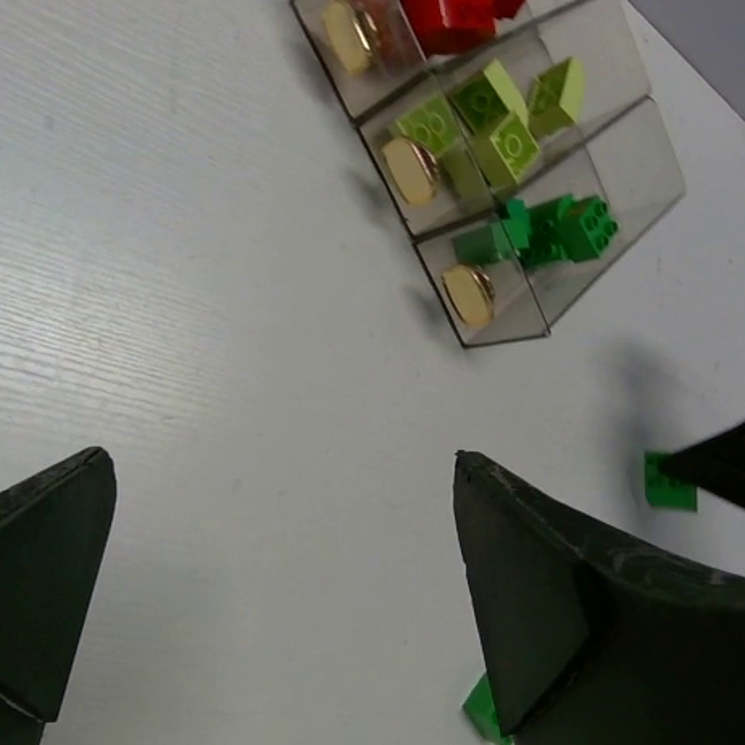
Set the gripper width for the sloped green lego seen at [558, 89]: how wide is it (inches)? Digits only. 1.5
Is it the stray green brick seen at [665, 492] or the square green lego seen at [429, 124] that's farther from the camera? stray green brick
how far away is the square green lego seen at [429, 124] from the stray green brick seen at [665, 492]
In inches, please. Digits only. 13.5
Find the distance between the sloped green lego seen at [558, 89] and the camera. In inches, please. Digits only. 17.7
